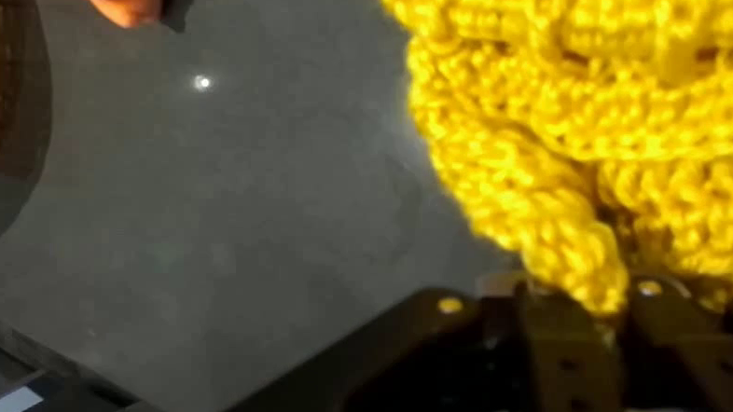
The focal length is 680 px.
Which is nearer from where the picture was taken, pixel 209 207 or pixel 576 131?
pixel 576 131

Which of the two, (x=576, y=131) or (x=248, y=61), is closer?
(x=576, y=131)

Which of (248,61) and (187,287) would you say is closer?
(248,61)

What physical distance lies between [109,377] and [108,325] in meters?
0.036

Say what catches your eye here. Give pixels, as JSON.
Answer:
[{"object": "yellow knitted cloth", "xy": [726, 78]}]

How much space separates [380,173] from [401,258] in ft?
0.091

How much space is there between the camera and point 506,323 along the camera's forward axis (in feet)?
0.401

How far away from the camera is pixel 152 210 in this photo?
11.62 inches

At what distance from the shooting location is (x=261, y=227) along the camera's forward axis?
25.4 centimetres

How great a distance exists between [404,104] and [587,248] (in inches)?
3.40

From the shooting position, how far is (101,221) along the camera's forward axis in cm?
32.5

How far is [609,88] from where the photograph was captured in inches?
4.89

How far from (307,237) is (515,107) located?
119 mm

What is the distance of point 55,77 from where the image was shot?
1.008 feet

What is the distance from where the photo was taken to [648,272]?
0.132 metres

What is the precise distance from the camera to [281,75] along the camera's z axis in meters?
0.220

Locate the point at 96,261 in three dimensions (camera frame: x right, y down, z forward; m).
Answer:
(-0.127, 0.026, 0.341)

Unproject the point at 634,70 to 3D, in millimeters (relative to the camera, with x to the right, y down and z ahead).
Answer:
(49, -25, 121)
